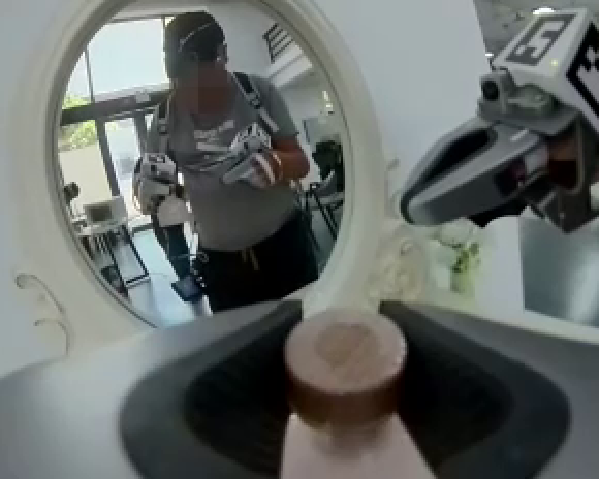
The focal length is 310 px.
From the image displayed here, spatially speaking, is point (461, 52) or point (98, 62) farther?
point (461, 52)

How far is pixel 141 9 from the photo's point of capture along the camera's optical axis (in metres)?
0.323

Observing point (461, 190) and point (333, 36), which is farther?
point (333, 36)

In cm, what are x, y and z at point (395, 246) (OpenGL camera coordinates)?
(18.8, -1.9, -60.8)

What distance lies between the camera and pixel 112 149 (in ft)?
1.199

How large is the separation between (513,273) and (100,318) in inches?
48.16

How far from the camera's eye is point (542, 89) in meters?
0.178

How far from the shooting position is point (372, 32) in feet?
1.733

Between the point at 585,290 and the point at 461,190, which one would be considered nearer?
the point at 461,190

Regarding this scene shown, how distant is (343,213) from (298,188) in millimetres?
99

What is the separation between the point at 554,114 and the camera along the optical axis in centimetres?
17.6

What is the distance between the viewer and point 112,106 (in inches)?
13.66

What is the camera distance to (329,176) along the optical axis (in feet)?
1.739

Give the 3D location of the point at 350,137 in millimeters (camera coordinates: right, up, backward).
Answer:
(89, 178, -521)

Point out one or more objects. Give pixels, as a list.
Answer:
- oval mirror (191, 160)
- small bottle (358, 475)

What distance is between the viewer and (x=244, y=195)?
0.481 meters

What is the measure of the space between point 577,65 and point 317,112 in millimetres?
392

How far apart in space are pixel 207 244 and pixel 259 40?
325 mm
